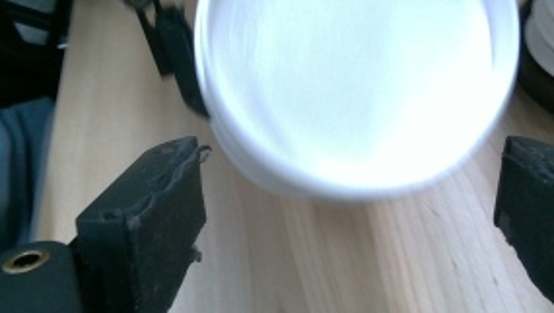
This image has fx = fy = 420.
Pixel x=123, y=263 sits 6.8 cm from the camera.
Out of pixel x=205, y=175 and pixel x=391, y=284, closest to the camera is pixel x=391, y=284.
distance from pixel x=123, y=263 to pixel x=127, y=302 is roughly 0.7 cm
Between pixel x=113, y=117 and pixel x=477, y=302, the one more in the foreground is pixel x=477, y=302.
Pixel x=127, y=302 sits 7.1 cm from the camera.
